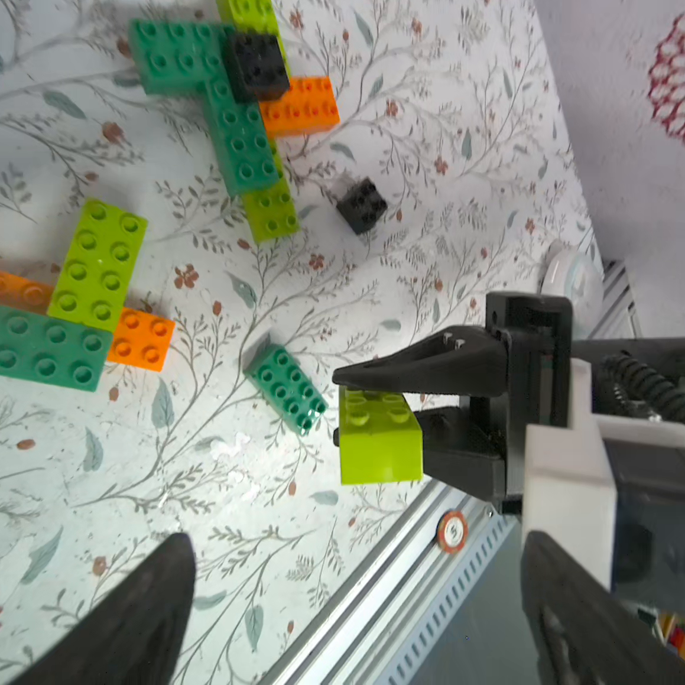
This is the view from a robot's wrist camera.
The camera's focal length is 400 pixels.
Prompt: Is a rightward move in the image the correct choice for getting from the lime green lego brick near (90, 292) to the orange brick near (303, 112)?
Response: Yes.

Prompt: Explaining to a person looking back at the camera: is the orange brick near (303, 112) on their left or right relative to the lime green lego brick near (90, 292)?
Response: Left.

